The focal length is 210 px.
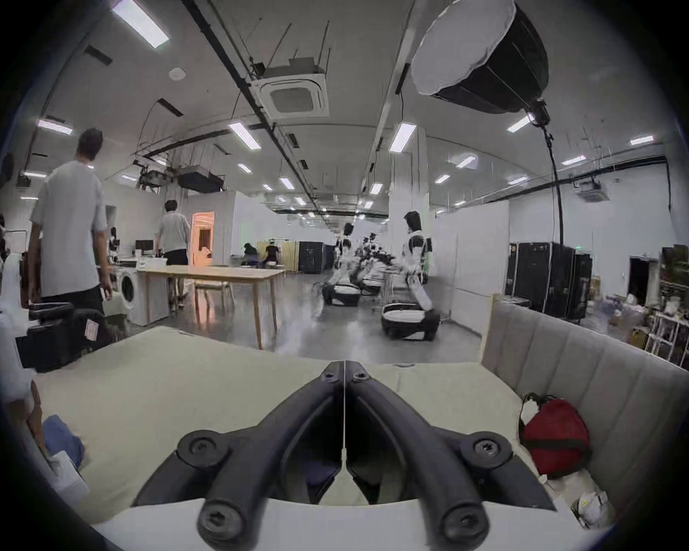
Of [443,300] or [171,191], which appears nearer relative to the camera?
[443,300]

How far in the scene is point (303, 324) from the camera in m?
2.749

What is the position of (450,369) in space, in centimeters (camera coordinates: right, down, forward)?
(51.5, 45.6, 84.6)

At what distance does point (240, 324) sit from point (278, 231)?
22.704 ft

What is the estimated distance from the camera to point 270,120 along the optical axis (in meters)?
3.552

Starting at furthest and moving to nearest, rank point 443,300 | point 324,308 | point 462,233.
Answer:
point 324,308, point 443,300, point 462,233

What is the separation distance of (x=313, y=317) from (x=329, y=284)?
2.950 ft

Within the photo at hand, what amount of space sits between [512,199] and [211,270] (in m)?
9.043

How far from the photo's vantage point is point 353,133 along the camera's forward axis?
5.783m

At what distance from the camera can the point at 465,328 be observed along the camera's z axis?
261.1 centimetres

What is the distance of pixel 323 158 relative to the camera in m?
7.632

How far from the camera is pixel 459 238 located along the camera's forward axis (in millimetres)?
2792

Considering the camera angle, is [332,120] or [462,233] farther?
[332,120]

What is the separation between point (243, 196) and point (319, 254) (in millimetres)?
3752

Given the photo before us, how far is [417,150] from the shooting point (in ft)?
17.311

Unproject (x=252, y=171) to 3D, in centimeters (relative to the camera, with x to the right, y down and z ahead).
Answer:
(-408.9, -465.3, 789.5)

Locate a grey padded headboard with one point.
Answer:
[585,358]

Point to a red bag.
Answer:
(555,435)

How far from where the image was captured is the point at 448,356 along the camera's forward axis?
1843mm
